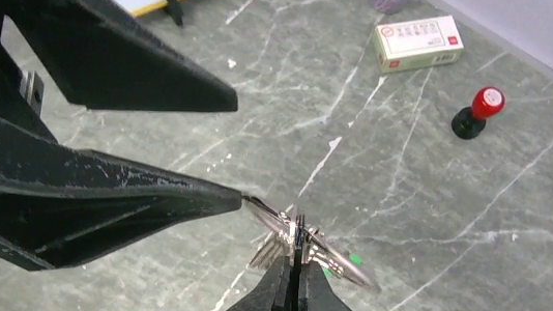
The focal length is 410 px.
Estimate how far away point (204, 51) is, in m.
0.549
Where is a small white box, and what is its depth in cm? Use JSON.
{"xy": [424, 43], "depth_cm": 54.7}
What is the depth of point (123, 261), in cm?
46.4
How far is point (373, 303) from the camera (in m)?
0.482
